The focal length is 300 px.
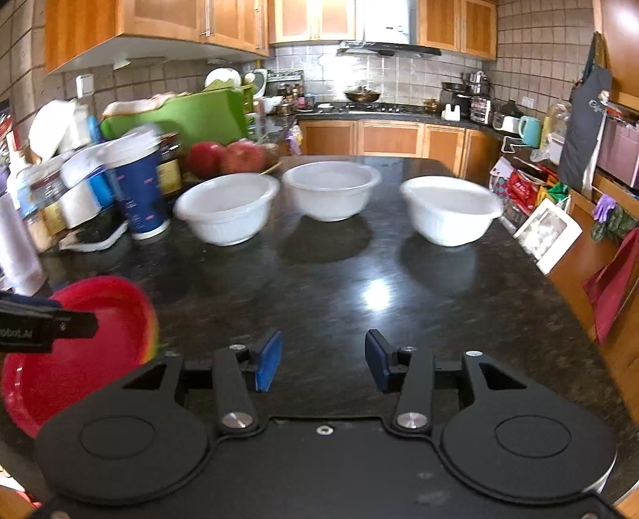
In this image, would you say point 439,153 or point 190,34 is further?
point 439,153

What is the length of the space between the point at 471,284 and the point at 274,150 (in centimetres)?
46.3

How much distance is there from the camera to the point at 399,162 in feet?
2.084

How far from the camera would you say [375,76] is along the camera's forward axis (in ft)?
8.431

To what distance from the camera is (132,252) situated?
1.168 feet

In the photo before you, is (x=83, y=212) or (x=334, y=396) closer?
(x=334, y=396)

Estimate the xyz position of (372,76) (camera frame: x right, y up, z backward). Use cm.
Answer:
(45.2, 190.0, -257.5)

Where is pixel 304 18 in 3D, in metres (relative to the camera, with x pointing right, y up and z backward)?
(-0.207, 2.166, -1.968)

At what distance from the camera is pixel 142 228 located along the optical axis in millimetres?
374

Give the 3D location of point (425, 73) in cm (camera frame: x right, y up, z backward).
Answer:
(101.4, 196.9, -250.7)

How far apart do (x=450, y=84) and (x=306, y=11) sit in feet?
5.157

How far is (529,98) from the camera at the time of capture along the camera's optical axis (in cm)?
174.9

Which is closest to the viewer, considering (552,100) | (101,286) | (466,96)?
(101,286)

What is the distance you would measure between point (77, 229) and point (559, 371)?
0.643m

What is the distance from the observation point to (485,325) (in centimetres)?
24.3

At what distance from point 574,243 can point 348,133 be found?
195.1 centimetres

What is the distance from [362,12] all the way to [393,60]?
657 millimetres

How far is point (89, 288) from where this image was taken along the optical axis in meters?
0.244

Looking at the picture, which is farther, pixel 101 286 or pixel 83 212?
pixel 83 212

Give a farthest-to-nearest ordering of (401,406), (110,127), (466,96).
(466,96) > (110,127) > (401,406)

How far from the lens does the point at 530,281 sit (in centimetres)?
29.1

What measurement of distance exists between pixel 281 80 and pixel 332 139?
85.9 cm

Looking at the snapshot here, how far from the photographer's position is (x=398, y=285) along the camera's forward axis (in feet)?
0.967
